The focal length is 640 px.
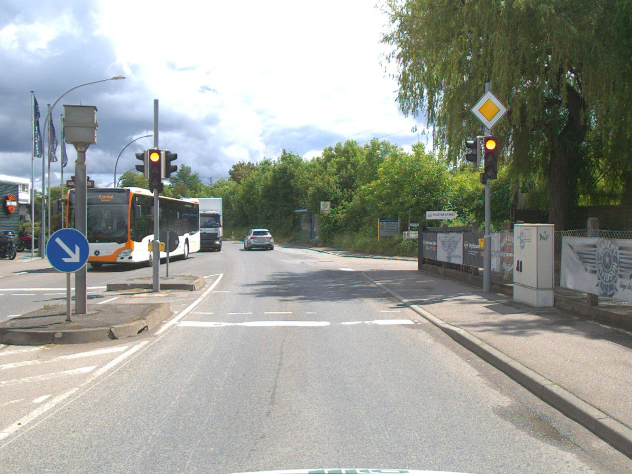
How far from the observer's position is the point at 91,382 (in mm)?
6334

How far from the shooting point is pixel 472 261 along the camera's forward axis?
626 inches

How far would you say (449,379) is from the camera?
641 centimetres

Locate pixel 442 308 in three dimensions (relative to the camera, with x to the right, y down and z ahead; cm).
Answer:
(226, 122, 1141)

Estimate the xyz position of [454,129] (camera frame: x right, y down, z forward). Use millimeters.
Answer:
(4744, -3520, 21807)

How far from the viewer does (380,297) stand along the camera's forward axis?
45.8 feet

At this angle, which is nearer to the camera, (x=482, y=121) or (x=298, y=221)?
(x=482, y=121)

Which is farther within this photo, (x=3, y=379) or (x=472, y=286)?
(x=472, y=286)

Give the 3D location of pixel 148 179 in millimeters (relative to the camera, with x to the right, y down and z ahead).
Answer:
(-3851, -1252, 14741)

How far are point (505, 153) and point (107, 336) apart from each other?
18.1 m

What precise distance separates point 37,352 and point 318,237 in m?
42.7

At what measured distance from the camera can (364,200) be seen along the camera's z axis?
46.9m

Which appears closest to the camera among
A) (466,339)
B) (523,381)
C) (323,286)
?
(523,381)

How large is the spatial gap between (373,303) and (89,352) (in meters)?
6.08

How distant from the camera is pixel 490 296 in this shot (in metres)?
12.9

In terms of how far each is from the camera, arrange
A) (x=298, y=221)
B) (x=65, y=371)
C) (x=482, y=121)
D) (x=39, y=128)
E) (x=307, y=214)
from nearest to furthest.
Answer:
(x=65, y=371) → (x=482, y=121) → (x=39, y=128) → (x=307, y=214) → (x=298, y=221)

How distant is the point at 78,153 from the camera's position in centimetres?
968

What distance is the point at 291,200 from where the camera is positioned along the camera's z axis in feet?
217

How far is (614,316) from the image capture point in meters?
8.96

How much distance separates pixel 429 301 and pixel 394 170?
29.8 meters

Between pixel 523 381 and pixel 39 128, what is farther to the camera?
pixel 39 128

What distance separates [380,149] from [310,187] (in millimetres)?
13450

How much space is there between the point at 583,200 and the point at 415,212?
49.2 ft
